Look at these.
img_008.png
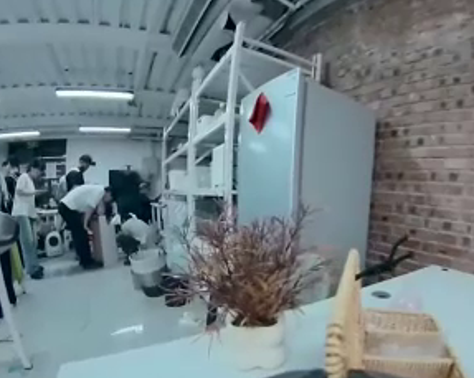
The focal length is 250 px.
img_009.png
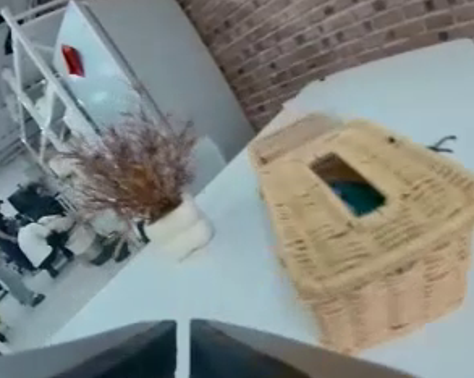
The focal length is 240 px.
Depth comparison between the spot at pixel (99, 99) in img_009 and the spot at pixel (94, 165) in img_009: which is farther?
The spot at pixel (99, 99) in img_009.
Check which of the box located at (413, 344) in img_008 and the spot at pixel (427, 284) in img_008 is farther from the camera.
The spot at pixel (427, 284) in img_008.
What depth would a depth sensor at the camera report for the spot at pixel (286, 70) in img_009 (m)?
1.13 m.
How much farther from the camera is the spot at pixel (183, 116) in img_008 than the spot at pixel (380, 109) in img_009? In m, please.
2.56 m.
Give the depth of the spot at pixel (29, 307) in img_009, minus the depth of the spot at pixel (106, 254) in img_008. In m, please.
-1.55 m.
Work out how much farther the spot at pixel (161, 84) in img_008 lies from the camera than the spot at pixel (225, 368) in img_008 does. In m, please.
4.35 m.
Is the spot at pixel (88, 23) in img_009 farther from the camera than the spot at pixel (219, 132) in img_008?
No.
